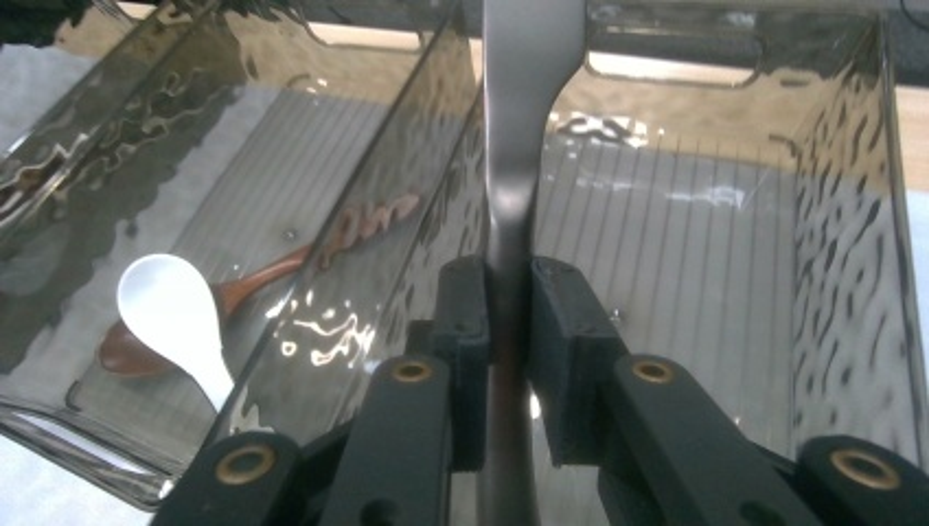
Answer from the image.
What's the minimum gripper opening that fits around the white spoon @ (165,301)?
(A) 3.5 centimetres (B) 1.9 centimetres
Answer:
(A) 3.5 centimetres
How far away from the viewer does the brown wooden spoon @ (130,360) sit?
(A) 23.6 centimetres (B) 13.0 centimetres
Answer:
(A) 23.6 centimetres
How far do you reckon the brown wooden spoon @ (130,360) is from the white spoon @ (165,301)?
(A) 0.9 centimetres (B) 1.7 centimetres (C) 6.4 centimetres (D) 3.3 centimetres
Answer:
(D) 3.3 centimetres
